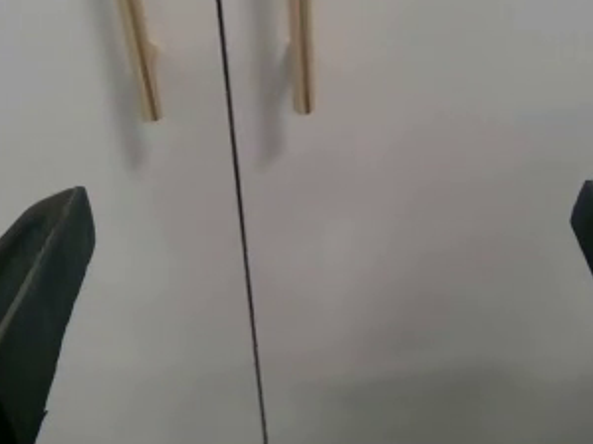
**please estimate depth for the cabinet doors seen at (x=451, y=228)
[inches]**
17.3 in

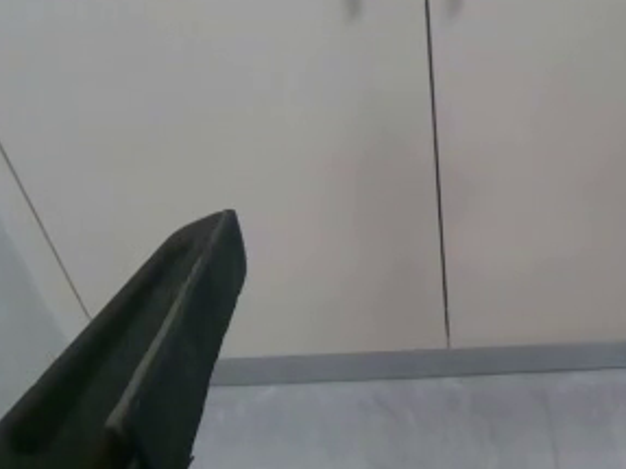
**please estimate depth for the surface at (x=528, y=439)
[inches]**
34.2 in

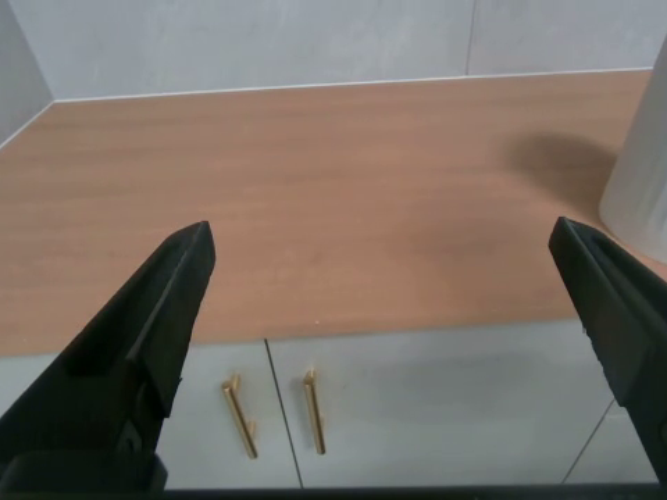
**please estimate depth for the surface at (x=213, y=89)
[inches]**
35.1 in

